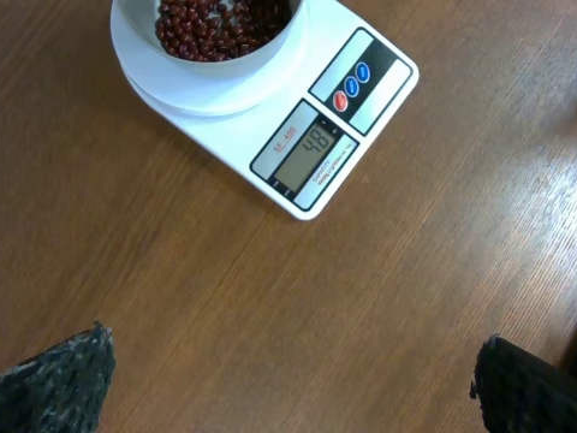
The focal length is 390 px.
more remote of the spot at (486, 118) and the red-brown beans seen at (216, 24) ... the spot at (486, 118)
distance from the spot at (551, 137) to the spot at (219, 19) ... 27.5 cm
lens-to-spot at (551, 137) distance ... 31.0 cm
